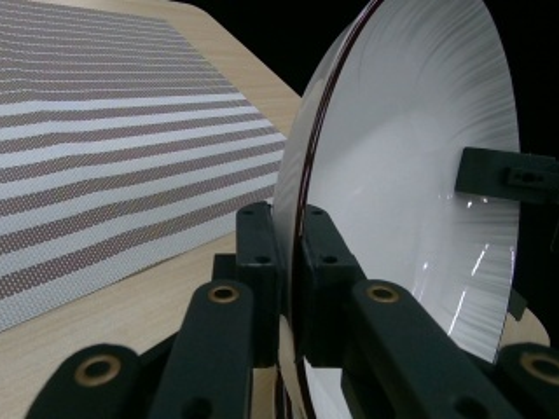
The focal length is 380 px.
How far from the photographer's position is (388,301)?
0.07 meters

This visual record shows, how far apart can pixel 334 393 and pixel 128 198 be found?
178mm

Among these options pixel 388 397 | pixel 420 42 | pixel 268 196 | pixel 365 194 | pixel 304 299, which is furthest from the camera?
pixel 268 196

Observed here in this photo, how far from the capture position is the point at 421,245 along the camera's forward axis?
192 mm

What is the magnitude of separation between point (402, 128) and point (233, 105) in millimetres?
251

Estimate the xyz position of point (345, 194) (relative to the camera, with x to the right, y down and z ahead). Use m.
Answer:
(0.028, -0.006, 0.166)

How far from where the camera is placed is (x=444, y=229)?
0.20 meters

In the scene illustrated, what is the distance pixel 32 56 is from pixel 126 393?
1.085 ft

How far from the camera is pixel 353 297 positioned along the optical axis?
0.233ft

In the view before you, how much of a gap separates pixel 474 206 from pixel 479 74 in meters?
0.07

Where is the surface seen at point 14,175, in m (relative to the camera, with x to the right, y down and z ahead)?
(-0.154, -0.020, 0.208)

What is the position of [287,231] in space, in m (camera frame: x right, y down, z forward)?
(0.002, 0.005, 0.090)

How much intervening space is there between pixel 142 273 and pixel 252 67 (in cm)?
36.1

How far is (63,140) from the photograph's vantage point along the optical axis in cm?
24.4

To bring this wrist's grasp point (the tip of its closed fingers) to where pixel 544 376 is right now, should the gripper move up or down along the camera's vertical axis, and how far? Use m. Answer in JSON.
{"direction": "down", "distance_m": 0.017}

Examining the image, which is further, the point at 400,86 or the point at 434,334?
the point at 400,86

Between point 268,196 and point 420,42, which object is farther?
point 268,196

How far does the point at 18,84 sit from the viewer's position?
0.26 metres

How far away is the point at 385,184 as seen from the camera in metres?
0.18

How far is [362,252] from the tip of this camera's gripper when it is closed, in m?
0.07

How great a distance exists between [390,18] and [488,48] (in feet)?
0.24

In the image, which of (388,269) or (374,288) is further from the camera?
(388,269)

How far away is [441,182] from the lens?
0.20 meters

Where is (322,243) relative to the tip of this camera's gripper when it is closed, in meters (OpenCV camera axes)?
(0.009, 0.000, -0.028)

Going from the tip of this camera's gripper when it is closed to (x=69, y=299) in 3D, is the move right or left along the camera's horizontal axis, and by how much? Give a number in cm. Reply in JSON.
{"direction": "left", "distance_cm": 10.4}

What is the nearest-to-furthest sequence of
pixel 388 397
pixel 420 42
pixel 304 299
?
1. pixel 388 397
2. pixel 304 299
3. pixel 420 42

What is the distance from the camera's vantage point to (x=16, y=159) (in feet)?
0.71
